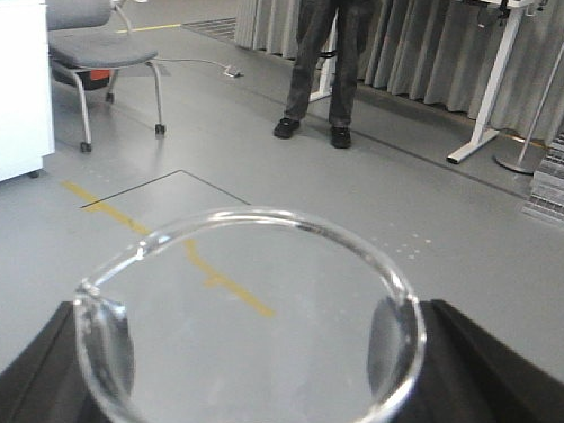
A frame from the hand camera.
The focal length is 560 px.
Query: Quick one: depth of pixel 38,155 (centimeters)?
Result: 227.0 cm
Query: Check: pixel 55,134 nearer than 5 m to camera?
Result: Yes
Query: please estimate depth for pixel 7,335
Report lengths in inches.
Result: 60.5 in
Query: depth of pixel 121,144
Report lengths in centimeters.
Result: 269.8 cm
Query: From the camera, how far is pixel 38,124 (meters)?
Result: 2.201 m
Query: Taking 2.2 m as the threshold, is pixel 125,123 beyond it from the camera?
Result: Yes
